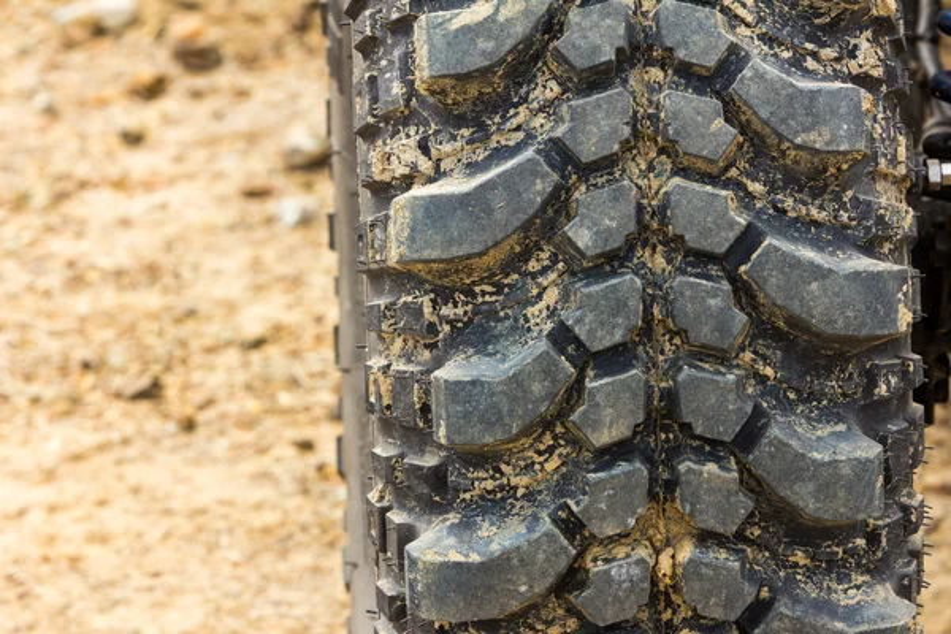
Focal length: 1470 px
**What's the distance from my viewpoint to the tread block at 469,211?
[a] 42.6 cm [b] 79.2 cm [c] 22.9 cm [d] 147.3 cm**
[b]

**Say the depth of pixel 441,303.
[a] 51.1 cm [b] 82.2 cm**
[b]

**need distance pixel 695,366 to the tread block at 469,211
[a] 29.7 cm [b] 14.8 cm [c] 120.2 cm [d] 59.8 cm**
[b]

